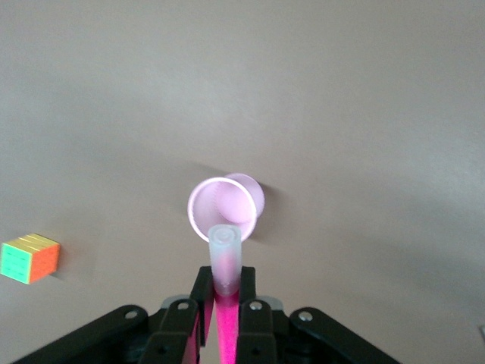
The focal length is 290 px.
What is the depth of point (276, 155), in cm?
44.1
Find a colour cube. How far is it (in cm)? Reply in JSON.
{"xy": [31, 258], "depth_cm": 49.7}
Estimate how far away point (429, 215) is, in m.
0.408
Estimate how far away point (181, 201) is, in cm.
48.5
